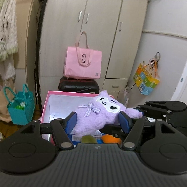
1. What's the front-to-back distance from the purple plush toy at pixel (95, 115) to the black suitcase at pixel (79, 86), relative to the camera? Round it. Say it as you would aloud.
Seventy-four centimetres
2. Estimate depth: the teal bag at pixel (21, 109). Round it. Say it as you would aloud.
Seventy centimetres
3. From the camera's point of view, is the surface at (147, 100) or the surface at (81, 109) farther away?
The surface at (147, 100)
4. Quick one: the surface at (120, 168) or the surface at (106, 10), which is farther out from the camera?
The surface at (106, 10)
